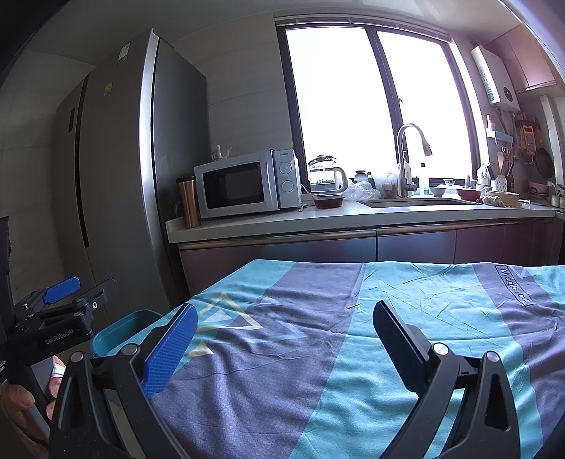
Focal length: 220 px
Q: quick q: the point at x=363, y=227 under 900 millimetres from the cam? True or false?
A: true
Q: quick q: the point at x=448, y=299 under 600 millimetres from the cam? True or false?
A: true
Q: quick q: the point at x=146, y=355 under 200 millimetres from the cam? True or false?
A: true
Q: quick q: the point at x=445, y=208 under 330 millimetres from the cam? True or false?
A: false
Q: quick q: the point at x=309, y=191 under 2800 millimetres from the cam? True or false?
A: true
